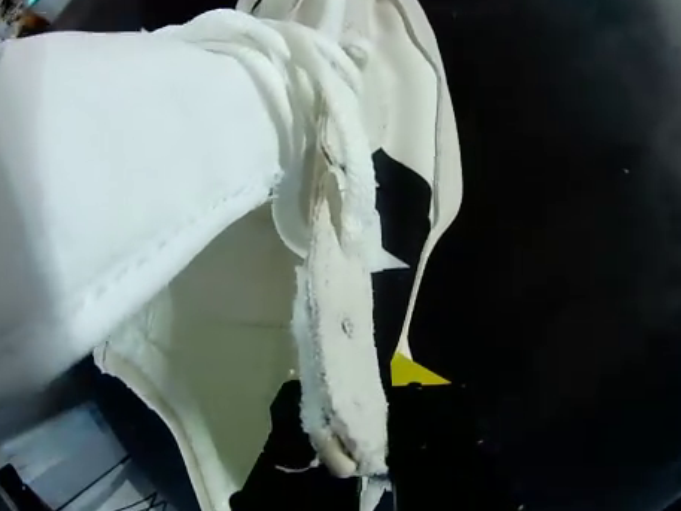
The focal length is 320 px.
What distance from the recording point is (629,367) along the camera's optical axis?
170 mm

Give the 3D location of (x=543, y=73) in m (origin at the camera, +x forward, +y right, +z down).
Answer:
(0.173, 0.152, -0.139)

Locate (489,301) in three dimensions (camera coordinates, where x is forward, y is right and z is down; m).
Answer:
(0.192, 0.099, 0.032)

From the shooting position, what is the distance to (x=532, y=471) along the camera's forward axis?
0.190 metres

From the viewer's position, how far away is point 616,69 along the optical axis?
0.156 m

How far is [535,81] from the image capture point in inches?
6.89

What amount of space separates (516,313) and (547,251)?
1.94 inches

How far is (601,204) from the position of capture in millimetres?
172

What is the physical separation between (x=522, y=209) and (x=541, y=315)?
0.077 meters

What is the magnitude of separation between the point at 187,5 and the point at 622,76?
438 mm

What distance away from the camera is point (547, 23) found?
0.546 feet

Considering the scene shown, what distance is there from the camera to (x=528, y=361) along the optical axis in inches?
7.43

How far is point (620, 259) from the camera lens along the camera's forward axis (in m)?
0.170

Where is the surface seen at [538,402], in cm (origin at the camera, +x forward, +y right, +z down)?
(18.8, 14.9, 11.9)

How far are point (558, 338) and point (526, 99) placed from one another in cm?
18.0

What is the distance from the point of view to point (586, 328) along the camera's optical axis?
17.9 cm

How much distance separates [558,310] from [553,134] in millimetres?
129

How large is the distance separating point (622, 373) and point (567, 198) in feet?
0.540
